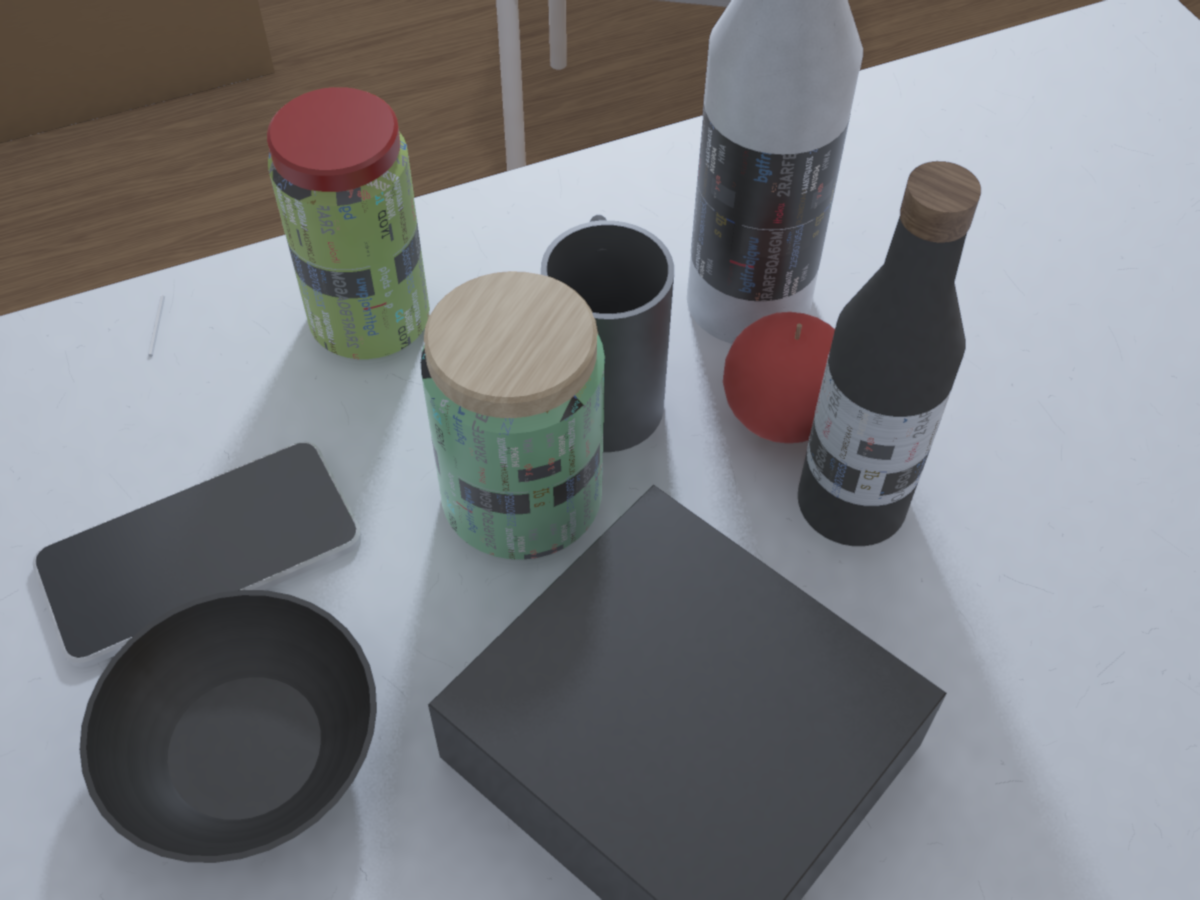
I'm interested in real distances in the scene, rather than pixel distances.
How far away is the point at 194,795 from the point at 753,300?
1.295 ft

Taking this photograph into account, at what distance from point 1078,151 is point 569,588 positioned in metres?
0.503

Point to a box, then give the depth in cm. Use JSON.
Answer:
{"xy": [683, 718], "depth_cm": 59.0}

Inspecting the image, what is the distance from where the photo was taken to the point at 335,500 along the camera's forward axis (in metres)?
0.718

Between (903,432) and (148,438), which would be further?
(148,438)

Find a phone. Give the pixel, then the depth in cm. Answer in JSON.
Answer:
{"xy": [194, 549], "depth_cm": 70.0}

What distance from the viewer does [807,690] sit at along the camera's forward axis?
23.55 inches

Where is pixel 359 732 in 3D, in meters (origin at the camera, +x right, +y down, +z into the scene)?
(-0.112, 0.131, 0.622)

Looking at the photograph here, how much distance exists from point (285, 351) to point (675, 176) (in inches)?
10.98

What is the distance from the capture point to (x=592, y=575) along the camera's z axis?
63.2 cm

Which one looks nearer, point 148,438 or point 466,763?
point 466,763

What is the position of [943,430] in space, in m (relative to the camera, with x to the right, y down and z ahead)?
(0.195, -0.011, 0.759)

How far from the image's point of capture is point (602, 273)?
0.724 m

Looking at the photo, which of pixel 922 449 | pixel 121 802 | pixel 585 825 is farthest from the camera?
pixel 922 449

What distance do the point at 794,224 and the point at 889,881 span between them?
33.5 cm

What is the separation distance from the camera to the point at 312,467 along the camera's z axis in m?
0.730

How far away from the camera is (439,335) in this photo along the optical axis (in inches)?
24.28

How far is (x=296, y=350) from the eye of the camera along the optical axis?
78.9 cm

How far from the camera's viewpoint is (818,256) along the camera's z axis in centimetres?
75.7
